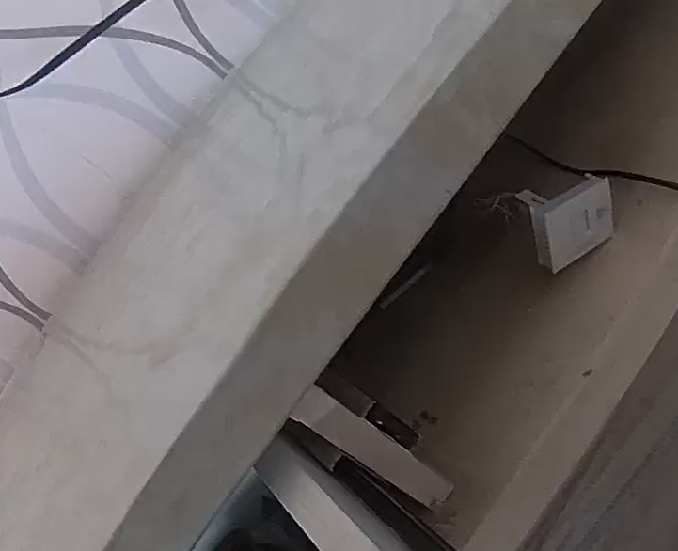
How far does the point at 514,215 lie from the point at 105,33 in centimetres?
36.5

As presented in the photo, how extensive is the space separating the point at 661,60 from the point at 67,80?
1.411 ft

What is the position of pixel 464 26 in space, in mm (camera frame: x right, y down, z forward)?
(49, -102, 269)

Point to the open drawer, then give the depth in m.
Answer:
(370, 544), 0.208 m

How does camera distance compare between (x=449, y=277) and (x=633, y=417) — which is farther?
(x=449, y=277)

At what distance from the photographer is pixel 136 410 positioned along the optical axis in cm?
26.8

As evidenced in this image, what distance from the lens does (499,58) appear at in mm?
255

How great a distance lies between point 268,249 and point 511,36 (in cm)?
12.5

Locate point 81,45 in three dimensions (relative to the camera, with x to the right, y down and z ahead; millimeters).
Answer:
(-200, -190, 513)

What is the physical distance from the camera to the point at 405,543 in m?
0.239

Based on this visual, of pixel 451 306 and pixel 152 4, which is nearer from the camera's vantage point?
pixel 451 306

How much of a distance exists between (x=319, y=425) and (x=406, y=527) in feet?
0.188

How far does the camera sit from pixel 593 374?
30.7cm

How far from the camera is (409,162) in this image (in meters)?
0.246

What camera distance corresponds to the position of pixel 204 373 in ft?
0.784

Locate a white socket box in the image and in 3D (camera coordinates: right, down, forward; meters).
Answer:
(572, 221), at (0.112, -0.029, 0.328)

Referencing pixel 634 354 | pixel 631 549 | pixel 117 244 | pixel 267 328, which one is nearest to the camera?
pixel 267 328

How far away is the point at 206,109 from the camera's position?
1.854 feet

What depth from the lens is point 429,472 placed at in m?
0.311
